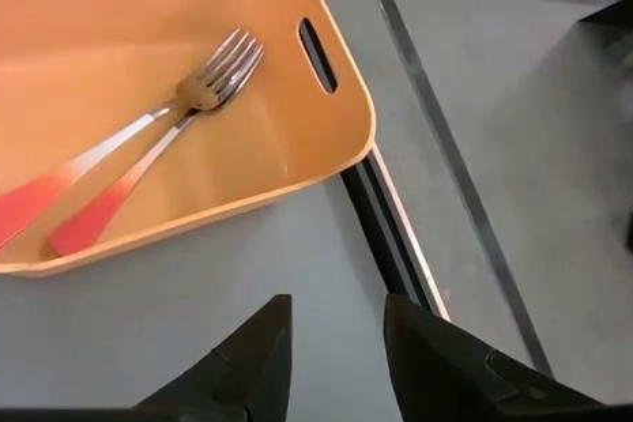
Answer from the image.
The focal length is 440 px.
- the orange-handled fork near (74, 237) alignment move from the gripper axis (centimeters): 12.9 to the left / 2.0 down
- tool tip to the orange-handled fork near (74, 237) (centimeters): 17.3
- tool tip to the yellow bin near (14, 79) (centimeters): 23.5
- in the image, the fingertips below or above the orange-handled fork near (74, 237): below
